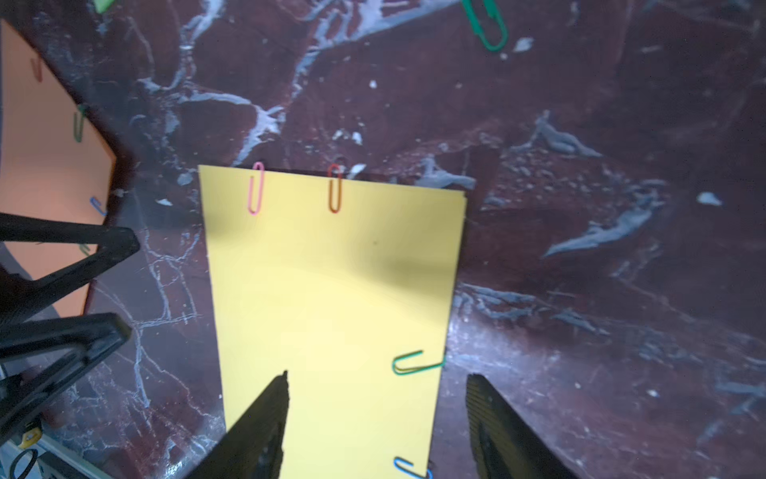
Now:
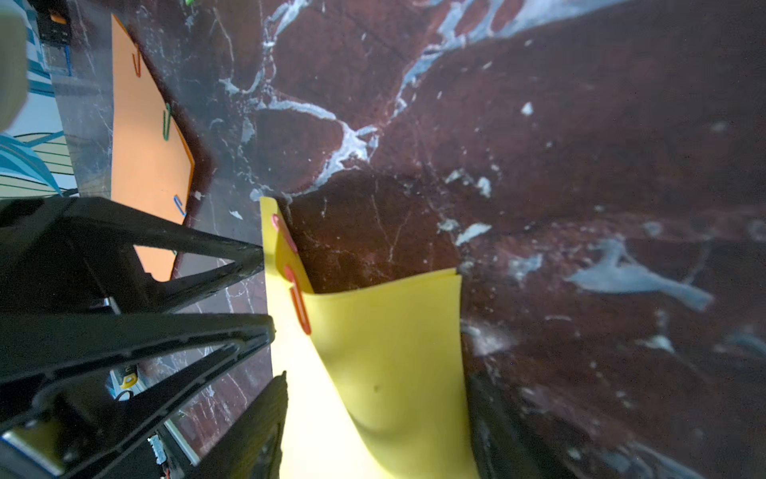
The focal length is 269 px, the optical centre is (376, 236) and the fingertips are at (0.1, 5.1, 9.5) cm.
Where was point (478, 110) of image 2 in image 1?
[346, 88]
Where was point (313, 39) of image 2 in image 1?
[225, 43]
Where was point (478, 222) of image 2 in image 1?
[357, 164]
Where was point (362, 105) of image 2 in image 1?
[269, 91]
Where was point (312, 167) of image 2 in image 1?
[234, 145]
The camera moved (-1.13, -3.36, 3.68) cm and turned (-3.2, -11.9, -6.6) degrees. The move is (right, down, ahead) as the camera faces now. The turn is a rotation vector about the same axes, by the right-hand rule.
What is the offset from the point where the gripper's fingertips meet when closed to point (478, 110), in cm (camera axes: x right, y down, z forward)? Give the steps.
Match in image 1: (346, 88)
Lens distortion: small
Corrected for the turn = (346, 88) rotated by (3.2, 11.9, 6.6) degrees = (421, 68)
Parallax in x = 421 - 478 = -57 px
Pixels from centre = 421 - 376 = 45 px
Depth = (focal length * move right - pixels from centre * move ahead) / parallax = (269 * (-1.13) - 45 * 3.68) / (-57) = (-303.97 - 165.6) / (-57) = -469.57 / (-57) = 8.2 cm
Right of the camera: about 3.1 cm
Down from the camera: about -3.6 cm
Offset = (right, down, depth) - fingertips = (3.1, -3.6, 8.2) - (0.1, 5.1, 9.5) = (3.0, -8.7, -1.3) cm
Is that point where the fingertips would close? no
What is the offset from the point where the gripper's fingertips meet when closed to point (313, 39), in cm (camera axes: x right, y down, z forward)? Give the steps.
Match in image 1: (225, 43)
Lens distortion: small, but non-square pixels can throw off triangulation
Depth: about 10.8 cm
Right of the camera: about -2.5 cm
Down from the camera: about -7.4 cm
Offset = (right, down, depth) - fingertips = (-2.5, -7.4, 10.8) - (0.1, 5.1, 9.5) = (-2.6, -12.5, 1.3) cm
Is that point where the fingertips would close? no
